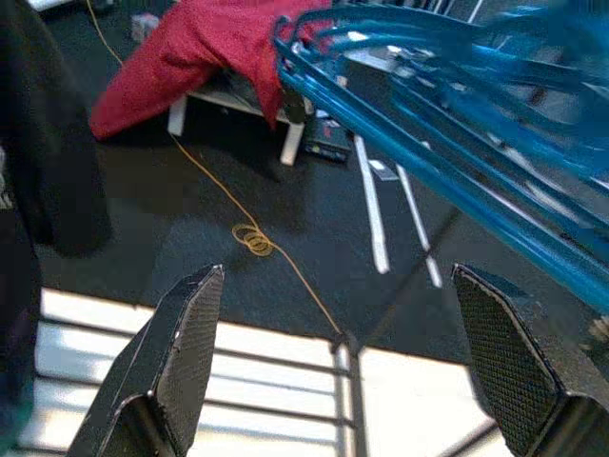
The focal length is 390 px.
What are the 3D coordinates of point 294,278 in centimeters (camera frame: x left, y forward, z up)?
(3.3, 113.9, -16.1)

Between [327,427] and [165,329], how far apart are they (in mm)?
898

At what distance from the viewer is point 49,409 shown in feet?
2.412

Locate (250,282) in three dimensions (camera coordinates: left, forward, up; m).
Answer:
(0.155, 1.085, -0.164)

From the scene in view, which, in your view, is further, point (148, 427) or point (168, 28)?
point (168, 28)

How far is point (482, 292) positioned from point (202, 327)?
6.9 centimetres

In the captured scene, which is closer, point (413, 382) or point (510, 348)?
point (510, 348)

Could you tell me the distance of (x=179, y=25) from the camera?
1.124 metres

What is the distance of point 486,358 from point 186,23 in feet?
4.175

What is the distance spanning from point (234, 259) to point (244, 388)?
14.90 inches

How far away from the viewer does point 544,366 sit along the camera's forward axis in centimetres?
7.2

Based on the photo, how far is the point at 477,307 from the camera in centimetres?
9.9

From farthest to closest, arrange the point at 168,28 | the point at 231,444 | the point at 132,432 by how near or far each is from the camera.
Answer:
the point at 168,28 → the point at 231,444 → the point at 132,432

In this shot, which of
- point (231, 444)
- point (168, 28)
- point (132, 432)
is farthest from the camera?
point (168, 28)

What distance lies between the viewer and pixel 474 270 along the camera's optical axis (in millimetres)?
104

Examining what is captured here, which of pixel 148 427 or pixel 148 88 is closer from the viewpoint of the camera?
pixel 148 427

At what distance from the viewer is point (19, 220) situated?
395mm

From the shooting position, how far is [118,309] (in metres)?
0.912

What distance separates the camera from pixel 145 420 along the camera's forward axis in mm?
68

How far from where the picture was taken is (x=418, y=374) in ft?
3.368

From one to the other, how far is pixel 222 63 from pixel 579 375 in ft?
3.986

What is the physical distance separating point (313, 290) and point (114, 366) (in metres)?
1.064

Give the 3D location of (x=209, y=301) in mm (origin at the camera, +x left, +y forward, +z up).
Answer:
(25, 100, -20)
